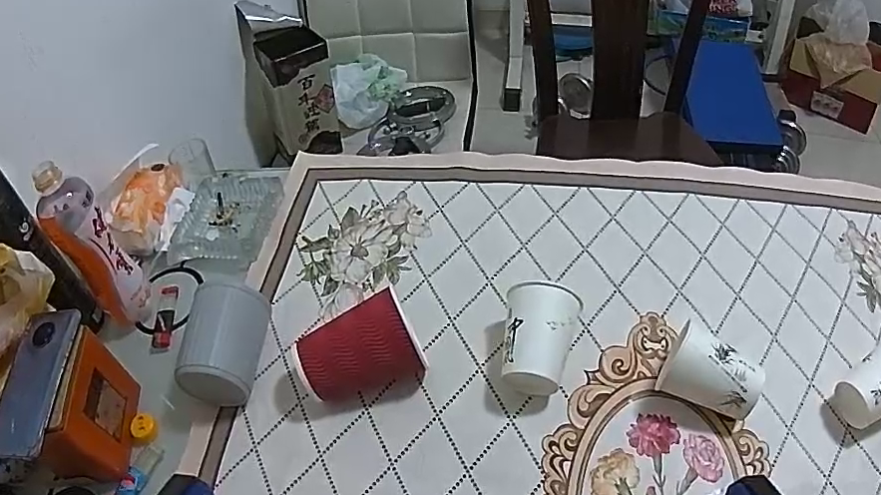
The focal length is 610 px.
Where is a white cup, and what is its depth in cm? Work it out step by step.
Location: (536, 337)
Edge pixels: (537, 396), (545, 281)
Apparent span = √((545 - 537)² + (396 - 281)²) = 115 px
Real span ≈ 10.6 cm
Depth = focal length · real span / apparent span = 610 · 10.6 / 115 = 56.2 cm
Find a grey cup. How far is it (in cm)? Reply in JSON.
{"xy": [222, 342], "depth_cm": 55.0}
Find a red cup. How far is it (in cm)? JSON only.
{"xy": [358, 345], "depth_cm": 54.0}
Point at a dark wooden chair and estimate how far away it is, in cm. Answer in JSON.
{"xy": [620, 21], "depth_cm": 118.8}
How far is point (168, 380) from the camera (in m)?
0.615
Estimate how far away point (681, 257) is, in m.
0.668
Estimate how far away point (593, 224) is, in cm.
70.7
